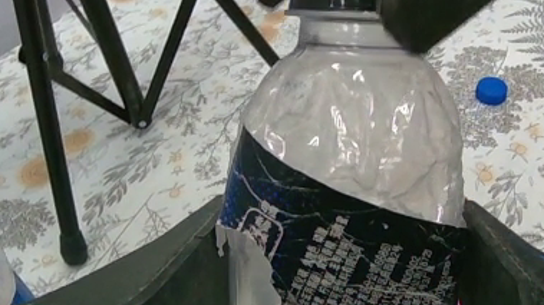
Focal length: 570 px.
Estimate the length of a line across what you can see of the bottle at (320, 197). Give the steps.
Physical span ≈ 4.7 cm
Edge pixels: (225, 195), (462, 201)
Span in pixels = √((462 − 225)² + (201 − 195)²) = 237 px
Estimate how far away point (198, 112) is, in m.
0.544
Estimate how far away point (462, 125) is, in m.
0.527
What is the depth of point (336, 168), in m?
0.101
